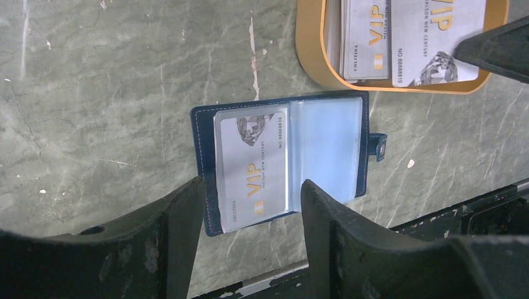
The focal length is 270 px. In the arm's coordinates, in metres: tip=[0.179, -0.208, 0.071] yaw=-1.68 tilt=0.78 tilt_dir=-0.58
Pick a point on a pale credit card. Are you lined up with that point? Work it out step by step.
Pale credit card: at (252, 171)
Where the gripper would land if lowered vertically: (226, 162)
Offset right in the picture ≈ 0.020 m
Offset up in the picture ≈ -0.011 m
Picture right, in the arm's axes = (cos(yaw), sin(yaw)) = (cos(-1.68), sin(-1.68)) = (-0.109, -0.994)
Picture up, in the arm's axes = (-sin(yaw), cos(yaw)) = (0.994, -0.109)
Move = offset right × picture right + offset up × picture up = 0.020 × (-0.109, -0.994) + (-0.011) × (0.994, -0.109) = (-0.013, -0.019) m
Goal = tip + move = (0.179, -0.208) + (-0.013, -0.019) = (0.166, -0.227) m
Distance to move = √((-0.013)² + (-0.019)²) = 0.023 m
Lined up (within 0.02 m)? 0.023 ≥ 0.02, so no
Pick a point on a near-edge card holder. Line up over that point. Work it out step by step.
Near-edge card holder: at (331, 142)
Where the gripper would land if lowered vertically: (226, 162)
Offset right in the picture ≈ 0.092 m
Offset up in the picture ≈ 0.008 m
Picture right, in the arm's axes = (cos(yaw), sin(yaw)) = (cos(-1.68), sin(-1.68)) = (-0.109, -0.994)
Picture up, in the arm's axes = (-sin(yaw), cos(yaw)) = (0.994, -0.109)
Move = offset right × picture right + offset up × picture up = 0.092 × (-0.109, -0.994) + 0.008 × (0.994, -0.109) = (-0.002, -0.092) m
Goal = tip + move = (0.179, -0.208) + (-0.002, -0.092) = (0.177, -0.300) m
Distance to move = √((-0.002)² + (-0.092)²) = 0.092 m
Lined up before moving (within 0.02 m)? 0.092 ≥ 0.02, so no
